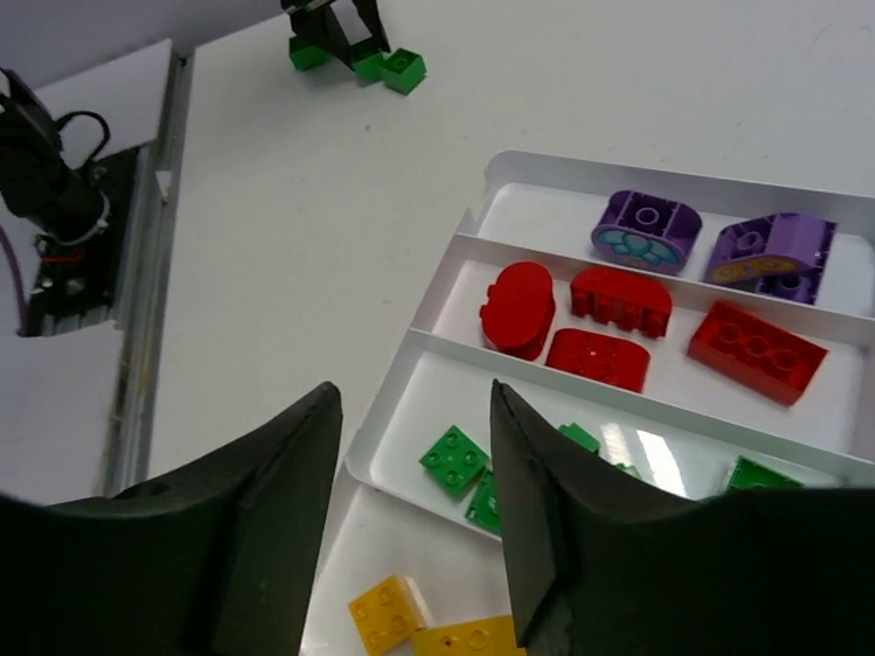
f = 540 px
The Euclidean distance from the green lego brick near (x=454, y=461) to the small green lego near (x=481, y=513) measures 3.4cm.
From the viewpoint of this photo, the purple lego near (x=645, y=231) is 34.1cm away.
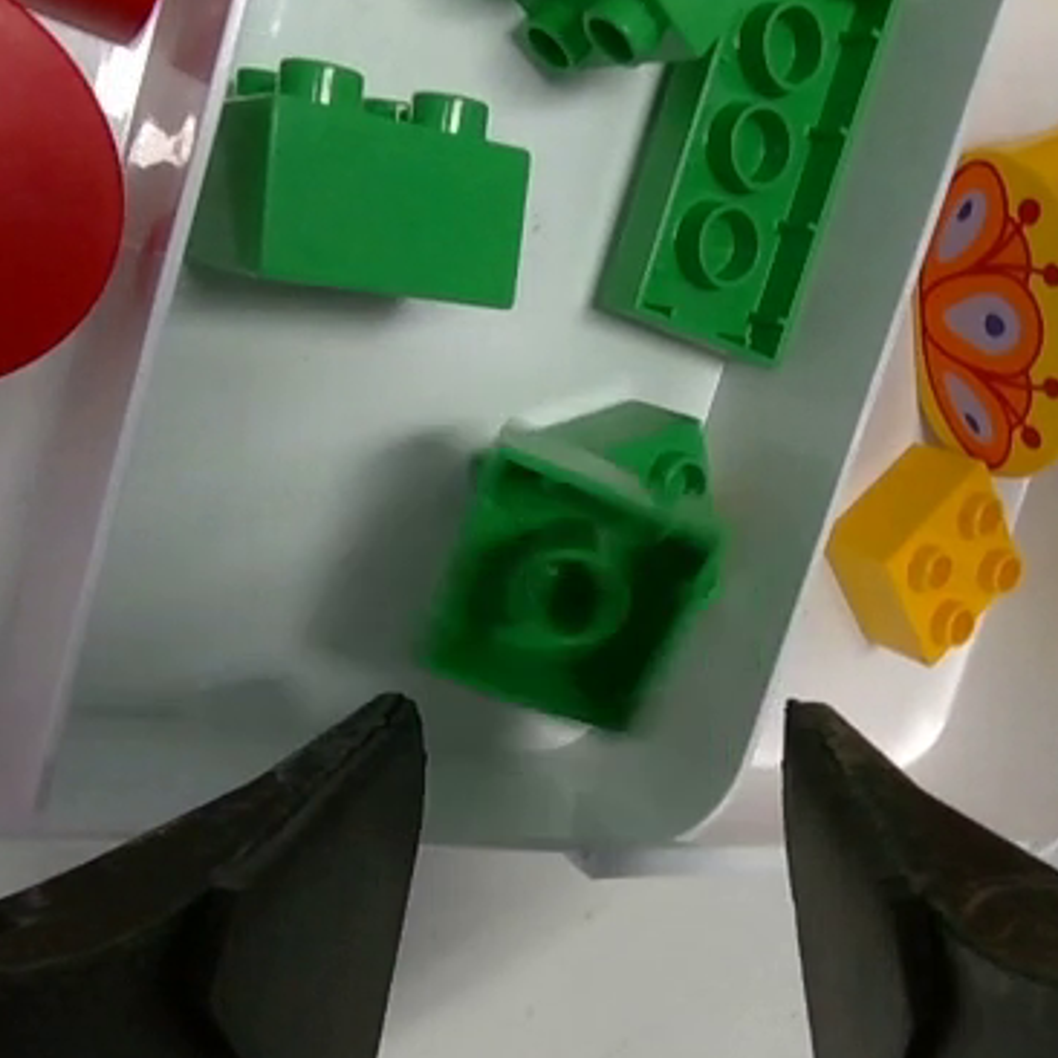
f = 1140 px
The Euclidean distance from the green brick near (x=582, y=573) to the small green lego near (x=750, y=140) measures 7.6cm.
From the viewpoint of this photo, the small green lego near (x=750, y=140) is 18.3cm away.
